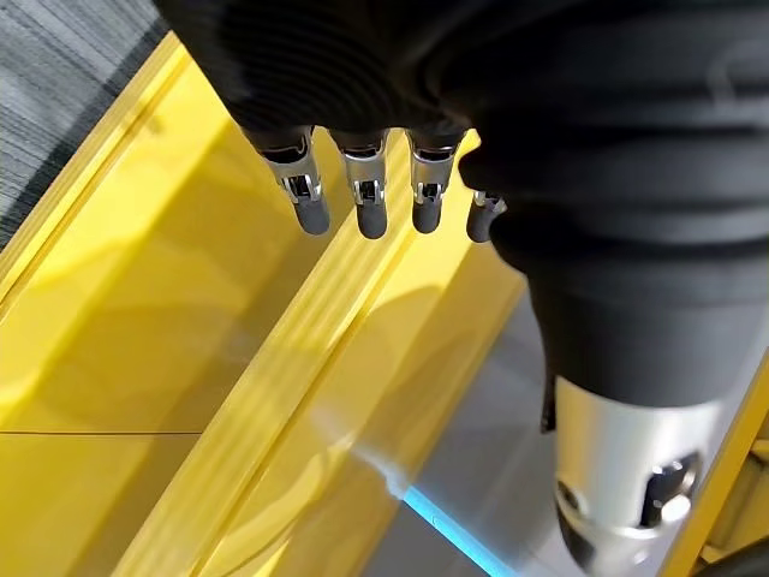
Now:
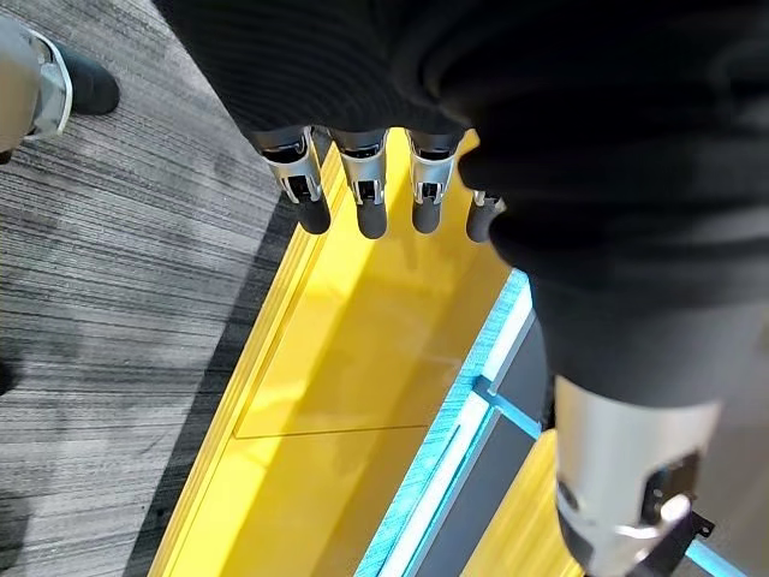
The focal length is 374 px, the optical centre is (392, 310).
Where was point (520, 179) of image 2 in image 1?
on the gripper
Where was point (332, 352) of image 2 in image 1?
[82, 339]
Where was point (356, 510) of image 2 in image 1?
[113, 531]
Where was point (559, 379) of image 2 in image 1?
on the gripper
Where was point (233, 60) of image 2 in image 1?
on the gripper
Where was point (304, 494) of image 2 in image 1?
[33, 512]
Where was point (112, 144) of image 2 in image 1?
out of view
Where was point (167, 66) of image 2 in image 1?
out of view
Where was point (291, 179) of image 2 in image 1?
on the gripper
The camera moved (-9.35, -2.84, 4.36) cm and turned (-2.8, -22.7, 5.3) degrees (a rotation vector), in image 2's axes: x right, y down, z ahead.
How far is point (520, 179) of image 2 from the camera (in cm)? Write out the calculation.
Match in image 1: it moves with the camera, so can't triangulate
Depth by eye ≈ 5.7 cm
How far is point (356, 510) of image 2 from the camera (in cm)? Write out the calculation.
Match in image 1: (113, 531)
Lens distortion: small
Corrected for the turn = (113, 531) rotated by (2.8, 22.7, -5.3) degrees = (318, 487)
Parallax in x = 318 - 356 = -38 px
Pixels from centre = 318 - 392 = -74 px
Depth = (focal length · move right - pixels from centre · move ahead) / parallax = (374 · (-9.35) - (-74) · 4.36) / (-38) = (-3496.9 - (-322.64)) / (-38) = -3174.26 / (-38) = 83.5 cm
